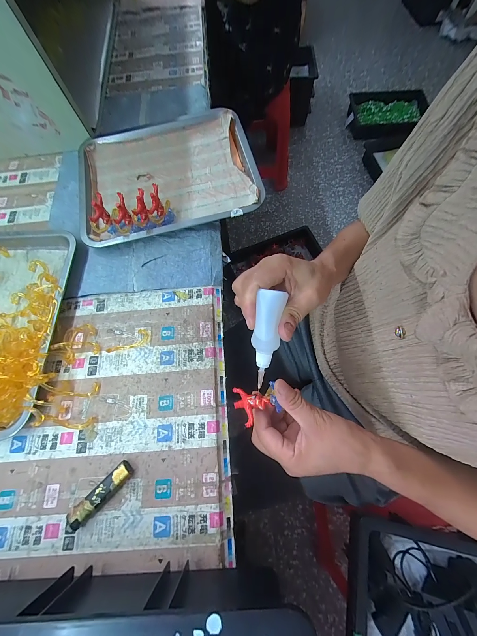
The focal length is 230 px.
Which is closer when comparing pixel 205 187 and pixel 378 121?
pixel 205 187

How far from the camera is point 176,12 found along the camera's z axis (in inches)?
25.32

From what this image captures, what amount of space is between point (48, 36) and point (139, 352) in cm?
87.1

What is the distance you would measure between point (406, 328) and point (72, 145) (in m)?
0.665

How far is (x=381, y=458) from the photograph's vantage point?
0.223m

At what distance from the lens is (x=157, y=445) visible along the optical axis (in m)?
0.293

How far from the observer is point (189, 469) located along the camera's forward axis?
282mm

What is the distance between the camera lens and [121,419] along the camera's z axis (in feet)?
1.002

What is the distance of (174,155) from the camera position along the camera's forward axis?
17.90 inches

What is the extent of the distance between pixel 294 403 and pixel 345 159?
157.6 centimetres

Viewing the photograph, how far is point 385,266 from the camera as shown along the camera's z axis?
0.874 feet

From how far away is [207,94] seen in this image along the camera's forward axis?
0.530 metres

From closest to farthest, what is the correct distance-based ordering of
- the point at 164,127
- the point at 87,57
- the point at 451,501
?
the point at 451,501, the point at 164,127, the point at 87,57

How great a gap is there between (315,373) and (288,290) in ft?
0.765

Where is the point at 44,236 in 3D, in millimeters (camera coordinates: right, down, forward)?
(-327, -138, 391)

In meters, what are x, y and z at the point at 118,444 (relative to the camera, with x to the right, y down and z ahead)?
(-0.152, 0.160, 0.295)

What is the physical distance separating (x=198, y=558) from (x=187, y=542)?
1.8cm

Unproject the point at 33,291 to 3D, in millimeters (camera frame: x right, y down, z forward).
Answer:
(-314, -40, 356)

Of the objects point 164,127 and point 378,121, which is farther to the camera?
point 378,121

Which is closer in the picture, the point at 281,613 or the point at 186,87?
the point at 281,613

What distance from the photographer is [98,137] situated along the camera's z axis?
0.454m

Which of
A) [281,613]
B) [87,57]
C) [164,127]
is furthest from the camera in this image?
[87,57]

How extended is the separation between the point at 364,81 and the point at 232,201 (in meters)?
1.869
